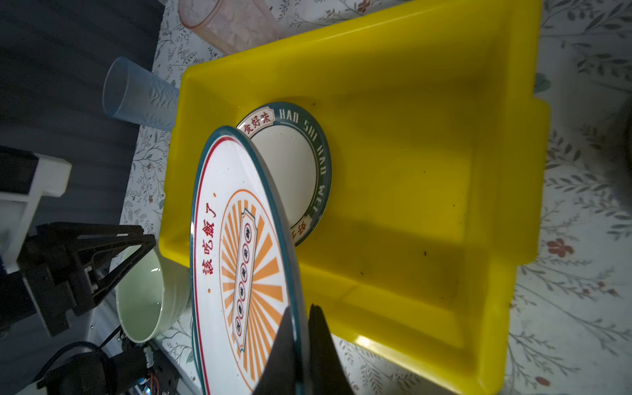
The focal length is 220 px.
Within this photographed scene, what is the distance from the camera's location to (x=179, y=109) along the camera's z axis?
0.998 ft

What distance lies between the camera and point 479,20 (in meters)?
0.150

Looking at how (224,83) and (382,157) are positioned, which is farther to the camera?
(224,83)

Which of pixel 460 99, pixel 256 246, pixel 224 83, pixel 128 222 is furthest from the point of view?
pixel 128 222

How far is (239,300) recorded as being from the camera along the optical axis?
0.169 meters

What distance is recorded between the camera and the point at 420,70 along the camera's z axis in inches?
8.42

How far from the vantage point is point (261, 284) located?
14.0cm

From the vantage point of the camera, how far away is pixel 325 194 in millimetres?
261

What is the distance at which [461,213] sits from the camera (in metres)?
0.212

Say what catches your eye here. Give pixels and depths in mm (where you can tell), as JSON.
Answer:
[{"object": "bright yellow rectangular plastic bin", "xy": [410, 65], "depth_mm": 210}, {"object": "green-rimmed lettered plate", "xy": [290, 164]}, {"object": "round orange sunburst plate", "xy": [246, 260], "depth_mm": 157}]

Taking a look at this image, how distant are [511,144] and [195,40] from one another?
56.6 centimetres

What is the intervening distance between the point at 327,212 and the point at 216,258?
0.139 meters

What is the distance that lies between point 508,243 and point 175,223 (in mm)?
340

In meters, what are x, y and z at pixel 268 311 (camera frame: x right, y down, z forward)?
(-0.022, 0.067, 0.133)

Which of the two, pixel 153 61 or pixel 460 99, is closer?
pixel 460 99

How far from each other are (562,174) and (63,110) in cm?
82.2

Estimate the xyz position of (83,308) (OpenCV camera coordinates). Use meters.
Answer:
(-0.210, 0.103, 0.209)

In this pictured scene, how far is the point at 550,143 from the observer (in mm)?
190
